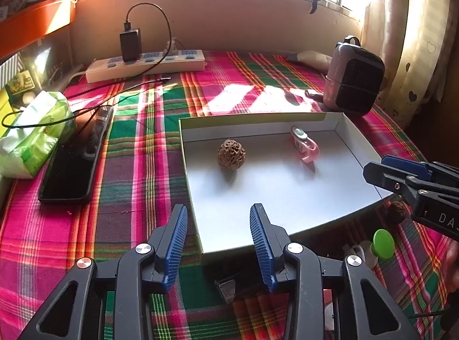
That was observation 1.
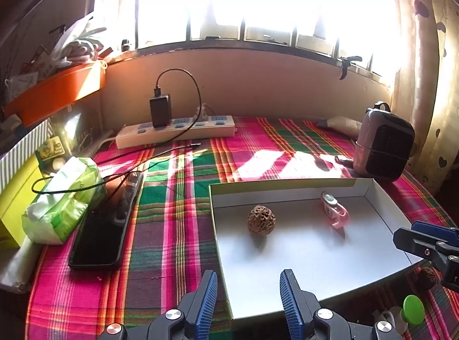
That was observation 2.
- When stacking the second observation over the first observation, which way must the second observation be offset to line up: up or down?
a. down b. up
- b. up
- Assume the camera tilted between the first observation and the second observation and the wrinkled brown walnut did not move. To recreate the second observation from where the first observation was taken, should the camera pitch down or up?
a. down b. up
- b. up
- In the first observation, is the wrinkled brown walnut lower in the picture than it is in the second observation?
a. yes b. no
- b. no
